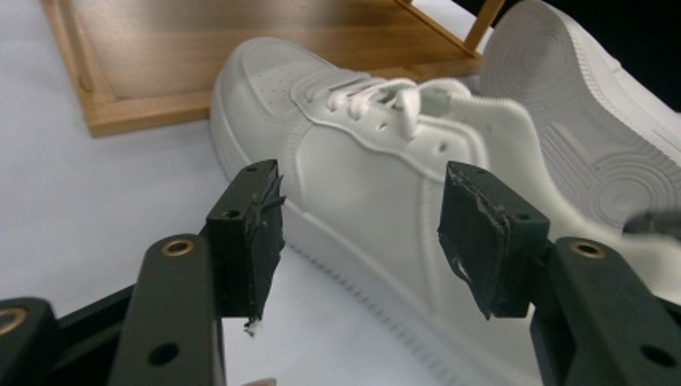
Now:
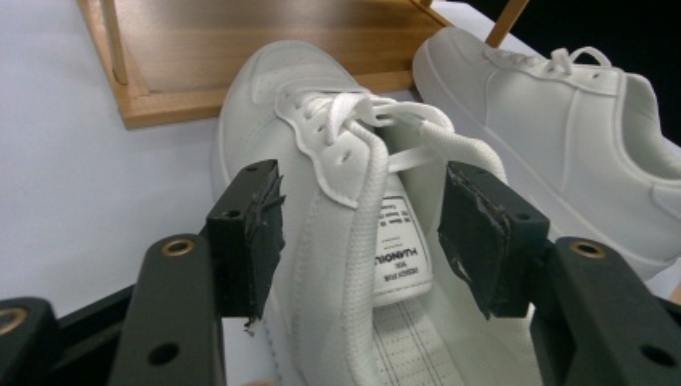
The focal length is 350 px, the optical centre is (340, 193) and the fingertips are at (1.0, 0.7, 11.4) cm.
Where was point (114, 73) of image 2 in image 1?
[79, 79]
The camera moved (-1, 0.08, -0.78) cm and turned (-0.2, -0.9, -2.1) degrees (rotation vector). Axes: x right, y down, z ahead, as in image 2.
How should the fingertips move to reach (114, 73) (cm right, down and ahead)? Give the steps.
Same point in image 1: (79, 79)
Lens distortion: small
Without the rotation = (79, 79) rotated by (0.2, 0.9, 2.1) degrees = (91, 70)
Parallax in x = 91 - 114 = -23 px
Pixels from centre = 91 - 340 = -249 px
Depth = (focal length × move right - pixels from centre × move ahead) / parallax = (350 × (-1) - (-249) × (-0.78)) / (-23) = (-350 - 194.22) / (-23) = -544.22 / (-23) = 23.7 cm
Right of the camera ≈ -15.5 cm
Down from the camera ≈ -8.2 cm
Offset = (right, down, depth) - fingertips = (-15.5, -8.2, 23.7) - (1.0, 0.7, 11.4) = (-16.5, -8.9, 12.3) cm
Between the fingers? no
